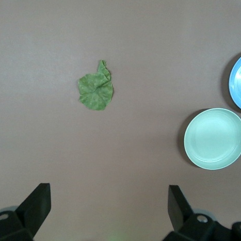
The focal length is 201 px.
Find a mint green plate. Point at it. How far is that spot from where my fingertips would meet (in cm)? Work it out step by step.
Where the fingertips would meet: pixel (109, 194), depth ≈ 16.4 cm
Mint green plate: pixel (214, 139), depth ≈ 63.1 cm
Ahead = object depth − fingertip depth = 63.1 − 16.4 = 46.7 cm
Right of the fingertips ≈ 30.4 cm
Down from the fingertips ≈ 0.0 cm
Total distance = √(ahead² + right² + down²) = √(46.7² + 30.4² + 0.0²) = 55.7 cm
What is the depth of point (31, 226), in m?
0.121
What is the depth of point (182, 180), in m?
0.661
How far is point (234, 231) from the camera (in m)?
0.095
